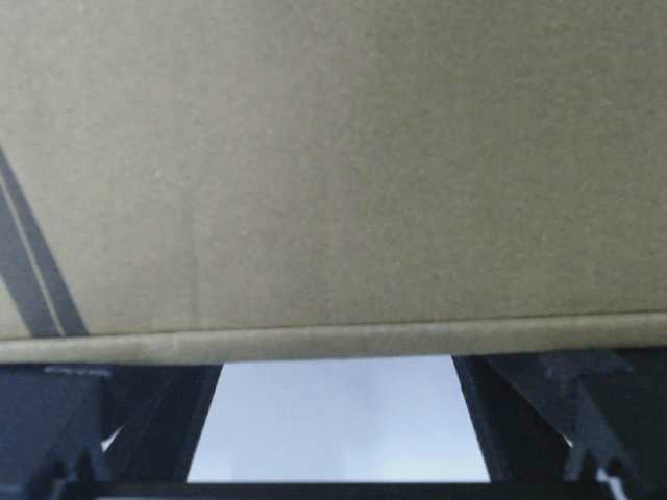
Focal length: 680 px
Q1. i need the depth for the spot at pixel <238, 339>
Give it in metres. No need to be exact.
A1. approx. 0.09 metres

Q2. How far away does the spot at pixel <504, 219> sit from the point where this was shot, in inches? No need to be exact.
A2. approx. 3 inches

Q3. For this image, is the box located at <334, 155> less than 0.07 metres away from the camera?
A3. no

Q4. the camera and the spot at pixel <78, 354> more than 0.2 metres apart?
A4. no

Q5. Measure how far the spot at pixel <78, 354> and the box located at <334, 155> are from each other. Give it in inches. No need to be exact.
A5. approx. 2 inches

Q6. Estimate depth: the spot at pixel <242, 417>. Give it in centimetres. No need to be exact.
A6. approx. 26 centimetres

